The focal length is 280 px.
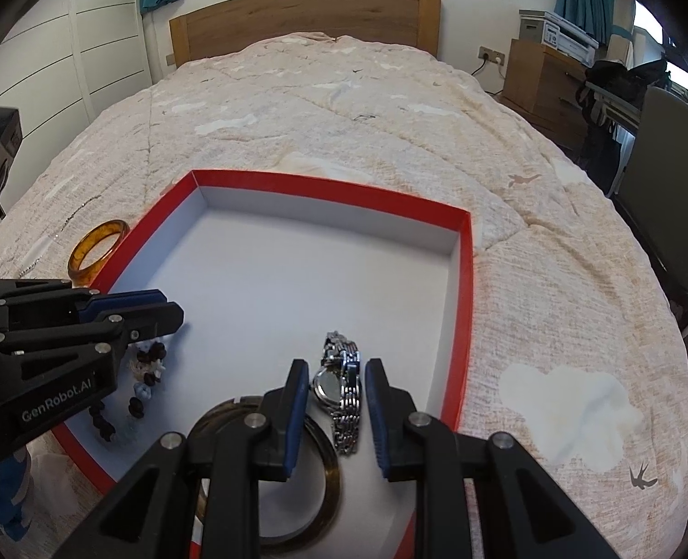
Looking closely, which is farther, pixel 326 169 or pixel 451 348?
pixel 326 169

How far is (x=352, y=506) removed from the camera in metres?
0.090

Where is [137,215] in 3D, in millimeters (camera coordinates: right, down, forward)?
(-199, -65, 212)

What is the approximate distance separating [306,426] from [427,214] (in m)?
0.134

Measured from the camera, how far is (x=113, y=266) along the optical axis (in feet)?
0.450

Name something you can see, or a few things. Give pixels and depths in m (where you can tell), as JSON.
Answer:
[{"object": "wooden cabinet", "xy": [541, 73]}, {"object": "dark bangle", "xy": [331, 483]}, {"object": "silver watch", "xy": [343, 392], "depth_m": 0.118}, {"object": "wooden headboard", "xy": [304, 23]}]

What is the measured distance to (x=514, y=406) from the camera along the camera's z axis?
106 mm

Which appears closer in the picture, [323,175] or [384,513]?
[384,513]

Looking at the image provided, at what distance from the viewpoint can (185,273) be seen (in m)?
0.170

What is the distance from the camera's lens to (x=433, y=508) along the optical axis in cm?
4.1

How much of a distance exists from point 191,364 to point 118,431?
6.5 centimetres

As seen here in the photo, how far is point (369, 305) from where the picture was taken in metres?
0.155

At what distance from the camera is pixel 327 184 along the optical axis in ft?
0.558

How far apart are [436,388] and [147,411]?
151 mm

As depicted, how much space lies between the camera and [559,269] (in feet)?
0.551

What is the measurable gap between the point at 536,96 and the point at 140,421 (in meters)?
1.681

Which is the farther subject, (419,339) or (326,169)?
(326,169)

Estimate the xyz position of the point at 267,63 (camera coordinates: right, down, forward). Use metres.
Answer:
(-0.277, -0.815, 0.791)
